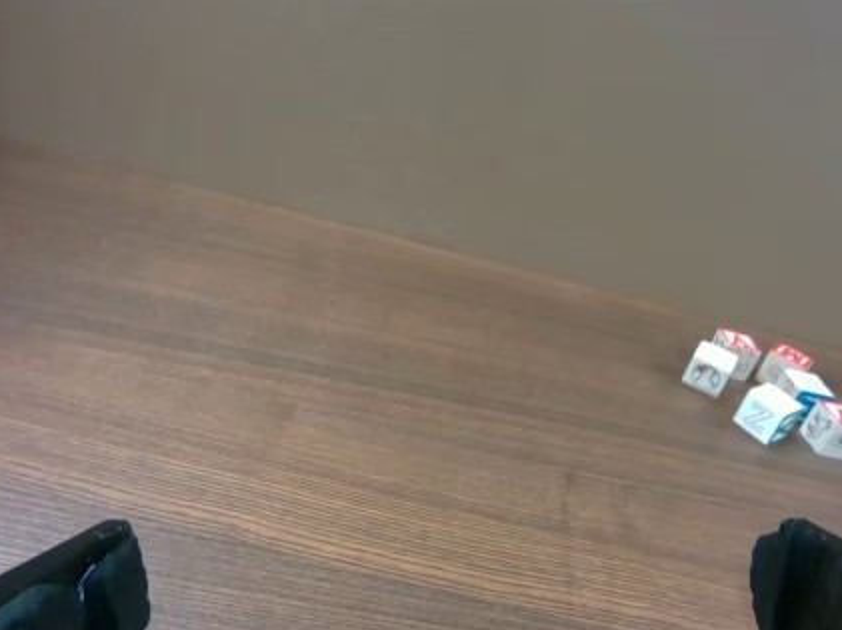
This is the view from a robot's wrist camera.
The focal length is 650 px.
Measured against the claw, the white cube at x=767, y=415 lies right.
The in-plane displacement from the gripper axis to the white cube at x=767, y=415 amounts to 21.9 cm to the right and 19.0 cm down.
